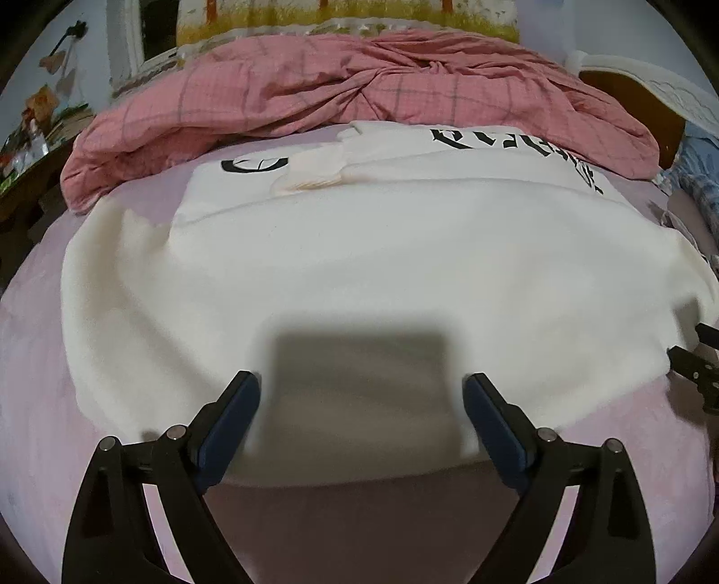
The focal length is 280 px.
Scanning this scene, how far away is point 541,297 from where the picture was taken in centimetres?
12.0

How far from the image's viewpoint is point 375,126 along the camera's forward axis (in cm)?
27.9

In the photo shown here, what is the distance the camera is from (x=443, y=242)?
5.38 inches

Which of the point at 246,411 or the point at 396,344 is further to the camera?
the point at 396,344

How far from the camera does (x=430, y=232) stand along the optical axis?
13.8 cm

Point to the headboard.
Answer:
[638, 81]

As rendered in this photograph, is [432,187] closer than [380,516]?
No

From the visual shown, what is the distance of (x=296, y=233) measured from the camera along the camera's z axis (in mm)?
144

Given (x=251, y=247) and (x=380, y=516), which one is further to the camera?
(x=251, y=247)

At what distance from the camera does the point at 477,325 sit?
122 mm

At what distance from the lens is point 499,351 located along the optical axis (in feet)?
0.379

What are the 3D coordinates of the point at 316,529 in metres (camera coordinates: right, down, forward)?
(-0.015, 0.084, 0.073)

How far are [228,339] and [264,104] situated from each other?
1.457 feet

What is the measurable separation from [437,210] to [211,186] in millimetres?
231

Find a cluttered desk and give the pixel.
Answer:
(27, 148)

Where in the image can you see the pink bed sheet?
(41,360)

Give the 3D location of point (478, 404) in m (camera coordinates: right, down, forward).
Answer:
(0.045, 0.039, 0.092)

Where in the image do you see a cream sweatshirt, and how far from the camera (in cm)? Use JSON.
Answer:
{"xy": [360, 252], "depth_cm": 13.9}

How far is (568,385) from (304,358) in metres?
0.129

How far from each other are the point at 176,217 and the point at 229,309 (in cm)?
16.2

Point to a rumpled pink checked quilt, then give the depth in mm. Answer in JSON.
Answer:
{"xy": [360, 86], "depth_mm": 418}

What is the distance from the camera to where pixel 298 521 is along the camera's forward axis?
75 mm
